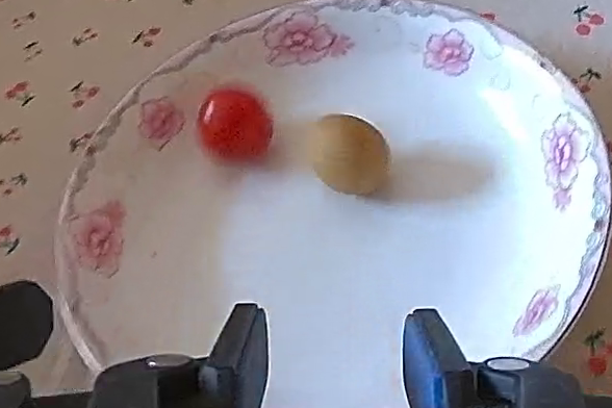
I need the width of the red tomato at pixel x=233, y=120.
A: 2.8cm
B: 17.7cm
C: 9.6cm
D: 5.2cm
=> A
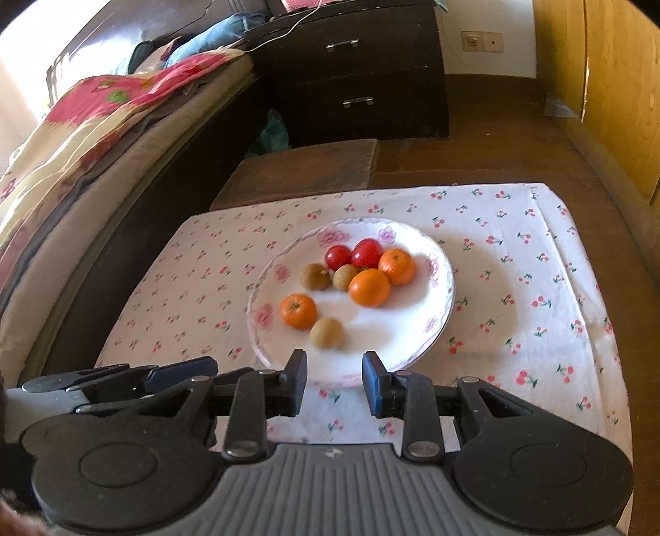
I need the width of the brown round fruit at pixel x=326, y=335.
A: 1.6cm
B: 2.9cm
=> B
